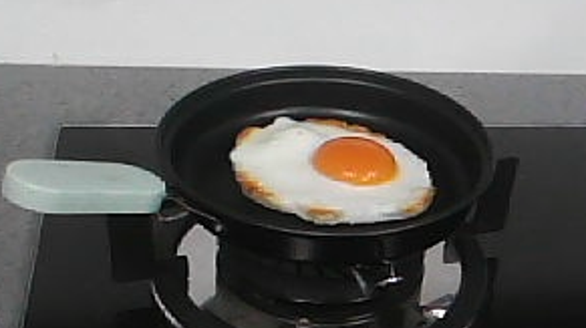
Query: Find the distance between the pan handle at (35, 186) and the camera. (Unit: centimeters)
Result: roughly 36.6 cm
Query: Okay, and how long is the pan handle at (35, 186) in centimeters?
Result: roughly 6.2 cm
